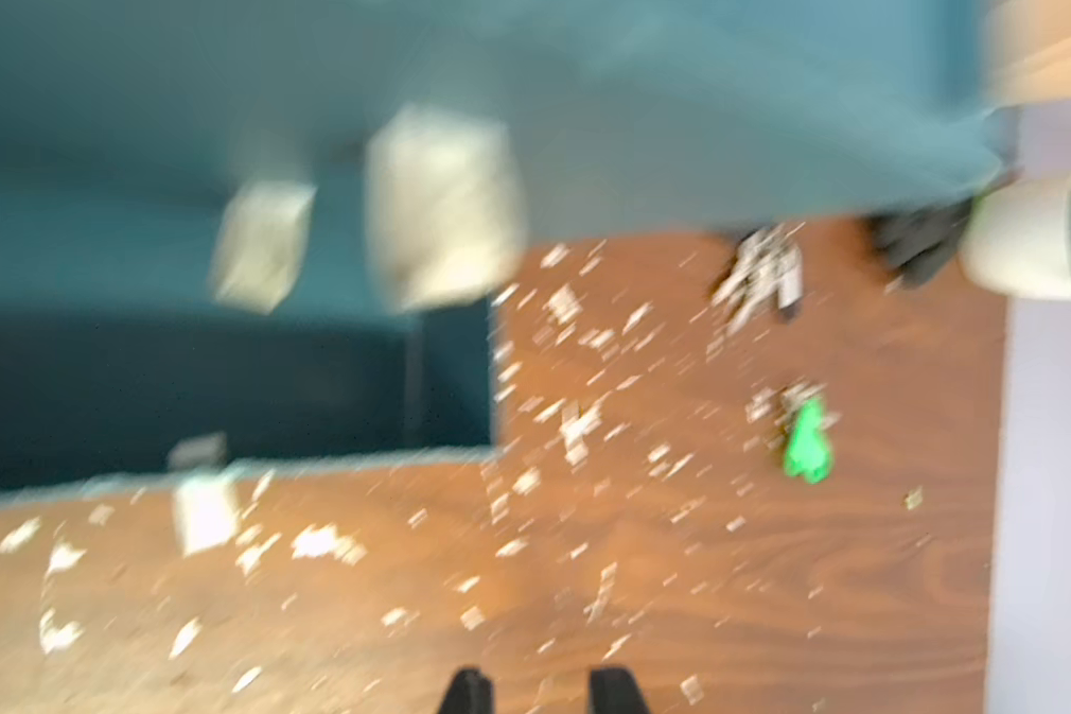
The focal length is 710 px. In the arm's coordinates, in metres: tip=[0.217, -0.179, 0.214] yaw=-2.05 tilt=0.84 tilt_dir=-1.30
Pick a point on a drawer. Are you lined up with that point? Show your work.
Drawer: at (109, 400)
Going straight down, the gripper lands at: (175, 464)
Offset right in the image ≈ -0.020 m
Offset up in the image ≈ 0.021 m
Image right, in the arm's axes = (cos(yaw), sin(yaw)) = (cos(-2.05), sin(-2.05)) = (-0.461, -0.887)
Image up, in the arm's axes = (-sin(yaw), cos(yaw)) = (0.887, -0.461)
Move = offset right × image right + offset up × image up = -0.020 × (-0.461, -0.887) + 0.021 × (0.887, -0.461) = (0.028, 0.008) m
Target = tip + move = (0.217, -0.179) + (0.028, 0.008) = (0.245, -0.171) m
Length of the move = √(0.028² + 0.008²) = 0.029 m
Lined up (within 0.02 m)? 0.029 ≥ 0.02, so no
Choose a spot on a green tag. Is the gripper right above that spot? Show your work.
Green tag: at (806, 440)
Going straight down, the gripper lands at: (175, 464)
Offset right in the image ≈ 0.382 m
Offset up in the image ≈ -0.029 m (as if seen from straight overhead; perspective puts the point's pixel above the landing spot)
Image right, in the arm's axes = (cos(yaw), sin(yaw)) = (cos(-2.05), sin(-2.05)) = (-0.461, -0.887)
Image up, in the arm's axes = (-sin(yaw), cos(yaw)) = (0.887, -0.461)
Move = offset right × image right + offset up × image up = 0.382 × (-0.461, -0.887) + (-0.029) × (0.887, -0.461) = (-0.202, -0.325) m
Target = tip + move = (0.217, -0.179) + (-0.202, -0.325) = (0.015, -0.504) m
Length of the move = √((-0.202)² + (-0.325)²) = 0.383 m
Lined up (within 0.02 m)? 0.383 ≥ 0.02, so no
